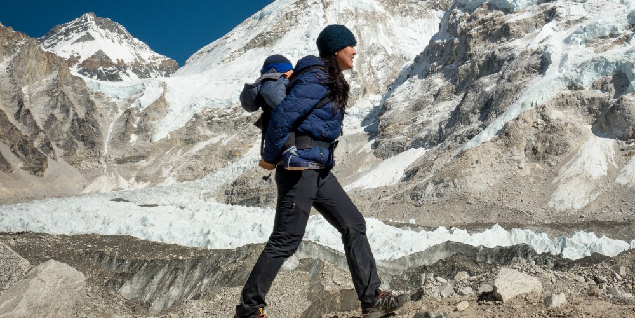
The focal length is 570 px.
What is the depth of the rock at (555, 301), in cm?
491.0
